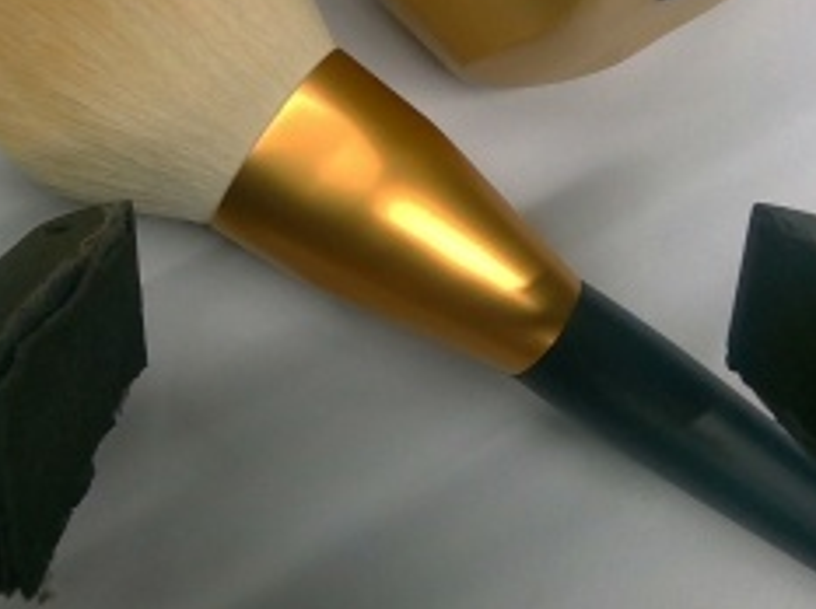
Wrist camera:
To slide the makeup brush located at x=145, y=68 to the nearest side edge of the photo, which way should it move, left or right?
left

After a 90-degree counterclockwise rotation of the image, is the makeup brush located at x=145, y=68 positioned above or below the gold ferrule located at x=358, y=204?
below

